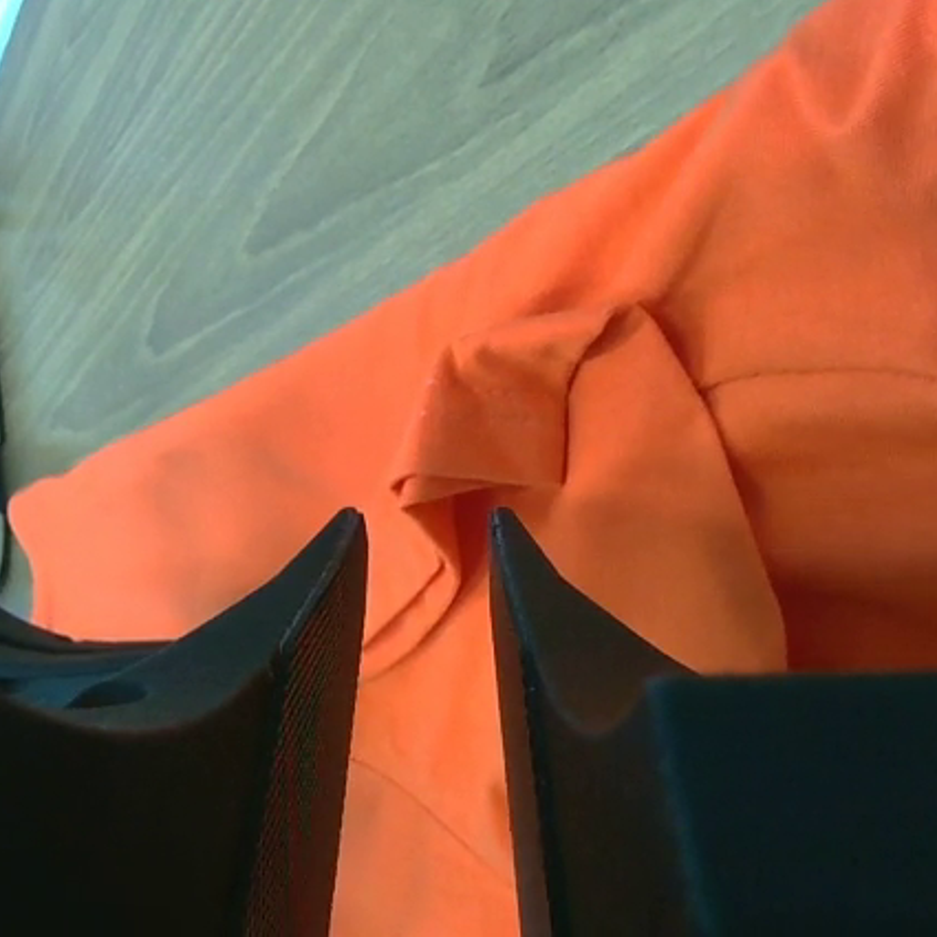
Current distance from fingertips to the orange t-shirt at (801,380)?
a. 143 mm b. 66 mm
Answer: b
